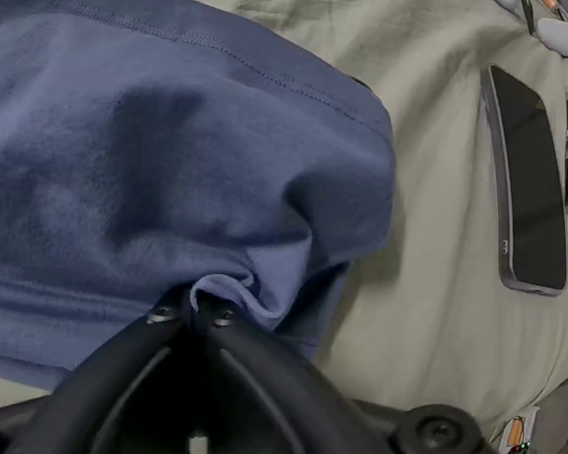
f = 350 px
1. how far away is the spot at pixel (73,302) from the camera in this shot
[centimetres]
10.2 centimetres.
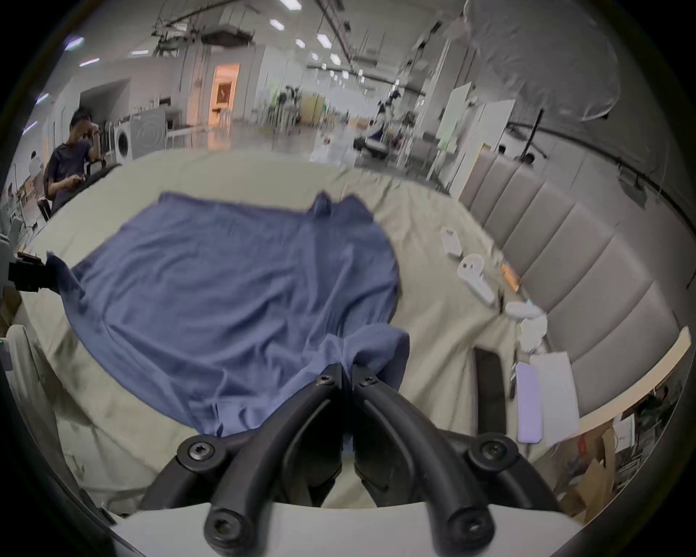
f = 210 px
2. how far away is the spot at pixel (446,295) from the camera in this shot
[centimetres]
39.2 centimetres.
